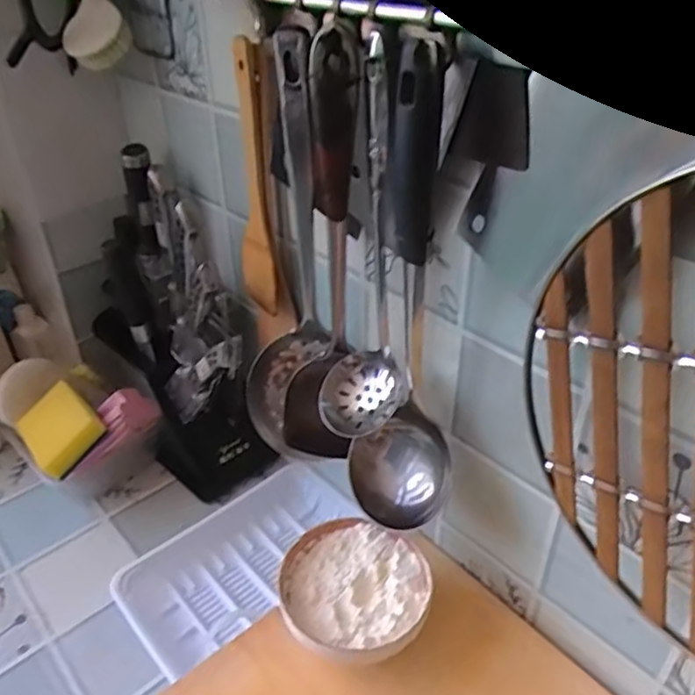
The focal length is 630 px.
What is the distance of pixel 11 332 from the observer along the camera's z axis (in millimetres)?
822

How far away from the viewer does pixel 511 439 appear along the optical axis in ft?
1.53

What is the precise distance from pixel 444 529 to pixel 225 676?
0.704ft

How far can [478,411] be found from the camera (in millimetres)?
470

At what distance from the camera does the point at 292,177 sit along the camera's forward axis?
1.478ft

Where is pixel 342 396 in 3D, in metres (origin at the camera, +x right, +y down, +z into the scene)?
(-0.004, 0.038, 0.496)

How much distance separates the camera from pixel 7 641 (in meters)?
0.57

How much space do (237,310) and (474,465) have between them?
318 millimetres

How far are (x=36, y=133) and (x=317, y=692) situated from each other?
0.66 m

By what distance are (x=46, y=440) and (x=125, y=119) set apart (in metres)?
0.38

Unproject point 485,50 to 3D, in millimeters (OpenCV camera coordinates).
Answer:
(70, -151, 322)

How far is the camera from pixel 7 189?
2.556 ft

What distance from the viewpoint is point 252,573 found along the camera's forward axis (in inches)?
24.98

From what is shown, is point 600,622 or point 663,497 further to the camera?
point 600,622

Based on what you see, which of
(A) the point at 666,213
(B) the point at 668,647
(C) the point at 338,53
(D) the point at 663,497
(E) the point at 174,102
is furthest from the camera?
(E) the point at 174,102

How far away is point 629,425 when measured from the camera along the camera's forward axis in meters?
0.34

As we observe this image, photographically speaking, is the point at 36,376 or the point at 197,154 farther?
the point at 36,376

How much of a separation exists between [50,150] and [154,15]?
256mm

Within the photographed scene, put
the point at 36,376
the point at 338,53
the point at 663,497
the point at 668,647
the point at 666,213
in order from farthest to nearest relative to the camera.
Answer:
the point at 36,376
the point at 668,647
the point at 338,53
the point at 663,497
the point at 666,213

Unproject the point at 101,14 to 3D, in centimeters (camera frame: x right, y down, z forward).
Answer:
(-23.4, -31.6, 60.0)

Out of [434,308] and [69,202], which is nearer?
[434,308]

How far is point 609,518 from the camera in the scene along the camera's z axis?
14.52 inches

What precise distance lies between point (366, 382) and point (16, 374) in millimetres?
437
